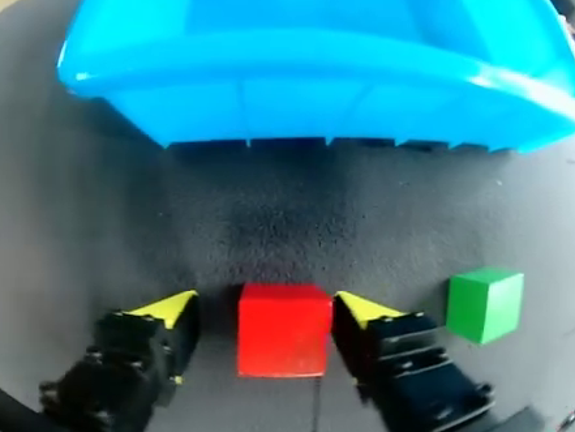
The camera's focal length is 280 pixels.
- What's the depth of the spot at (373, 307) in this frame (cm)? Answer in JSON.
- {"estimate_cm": 9.2}
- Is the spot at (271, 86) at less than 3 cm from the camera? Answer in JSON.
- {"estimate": false}
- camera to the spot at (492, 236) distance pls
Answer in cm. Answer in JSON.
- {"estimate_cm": 12.3}
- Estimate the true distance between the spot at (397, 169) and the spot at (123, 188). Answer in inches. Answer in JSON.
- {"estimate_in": 5.0}
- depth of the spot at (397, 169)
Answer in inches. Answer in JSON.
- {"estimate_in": 4.7}
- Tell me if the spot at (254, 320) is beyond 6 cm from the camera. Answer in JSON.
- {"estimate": true}
